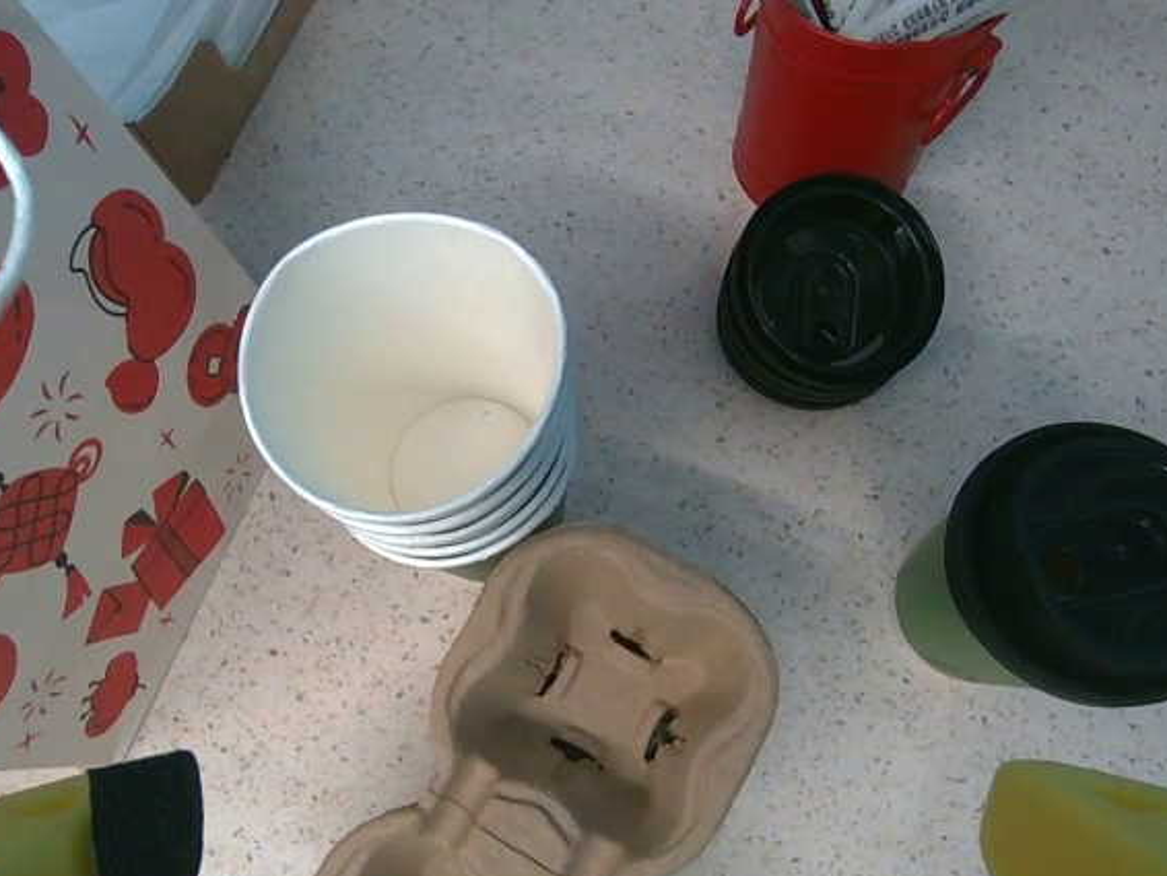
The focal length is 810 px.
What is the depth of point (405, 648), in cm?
36.3
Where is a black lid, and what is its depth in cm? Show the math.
Location: (1087, 530)
Edge pixels: (1086, 423), (1086, 703)
Apparent span = 703 − 423 = 280 px
Actual span ≈ 8.7 cm
Distance = focal length × actual span / apparent span = 810 × 8.7 / 280 = 25.2 cm
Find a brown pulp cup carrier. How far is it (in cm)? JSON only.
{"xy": [605, 691], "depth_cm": 30.6}
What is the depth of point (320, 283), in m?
0.231
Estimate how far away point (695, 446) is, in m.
0.380
